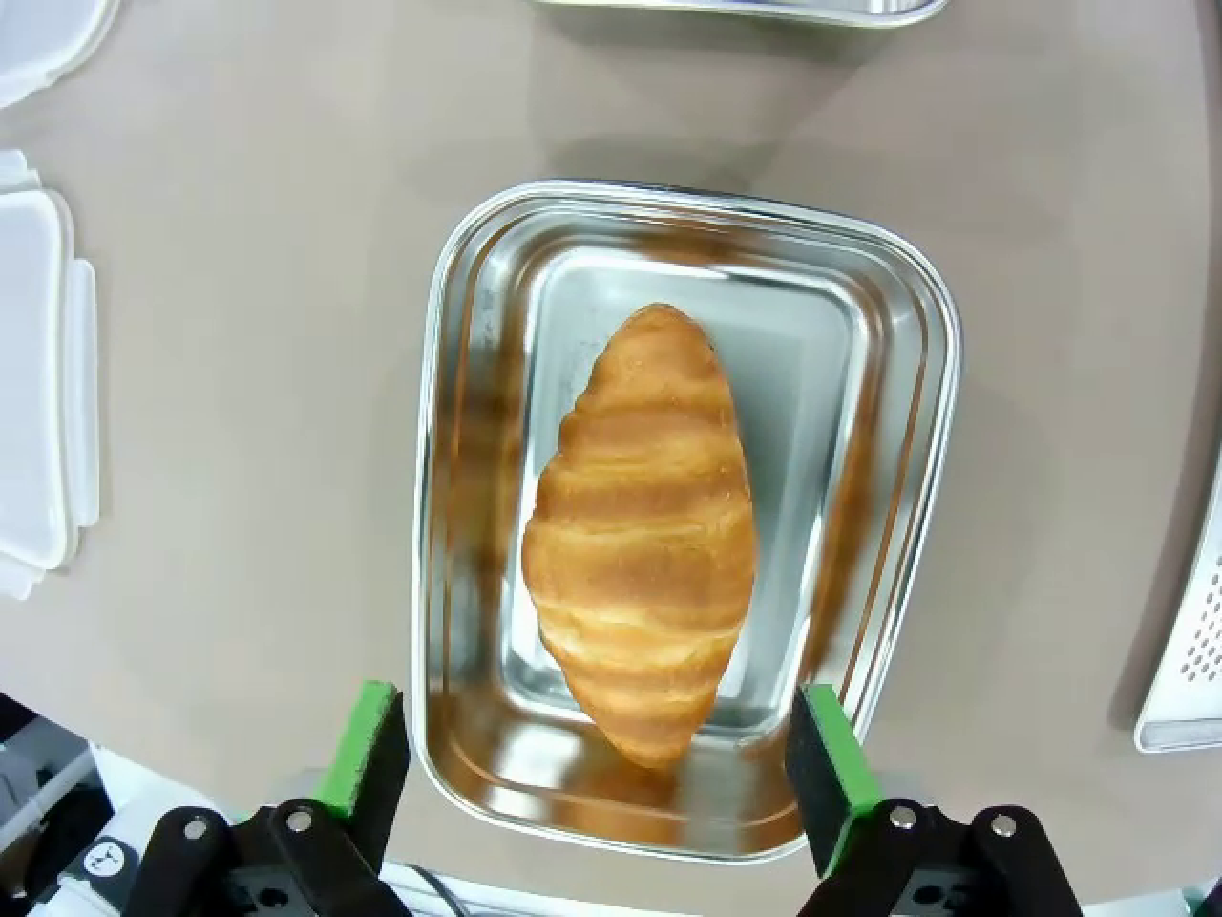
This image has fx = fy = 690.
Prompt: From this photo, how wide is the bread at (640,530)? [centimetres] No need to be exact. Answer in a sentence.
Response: The real width of the bread at (640,530) is roughly 6 cm.

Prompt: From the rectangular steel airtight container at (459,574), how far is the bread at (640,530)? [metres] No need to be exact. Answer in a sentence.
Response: As the crow flies, the rectangular steel airtight container at (459,574) to the bread at (640,530) is 0.06 m.

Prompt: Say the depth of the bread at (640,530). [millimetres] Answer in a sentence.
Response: The distance between the lens and the bread at (640,530) is 183 mm.

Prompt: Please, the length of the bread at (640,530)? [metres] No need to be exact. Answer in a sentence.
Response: The longest side of the bread at (640,530) is approximately 0.12 m.

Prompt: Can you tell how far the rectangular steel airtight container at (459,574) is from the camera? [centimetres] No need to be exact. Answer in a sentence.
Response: The range from the camera to the rectangular steel airtight container at (459,574) is 20 cm.

